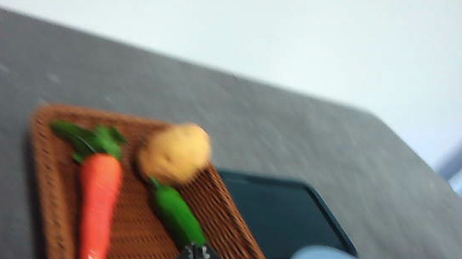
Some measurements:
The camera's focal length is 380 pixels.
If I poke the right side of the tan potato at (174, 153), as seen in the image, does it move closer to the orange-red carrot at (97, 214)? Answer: yes
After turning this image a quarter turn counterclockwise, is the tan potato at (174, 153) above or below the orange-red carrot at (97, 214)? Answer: above
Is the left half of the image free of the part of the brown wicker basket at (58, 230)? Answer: no
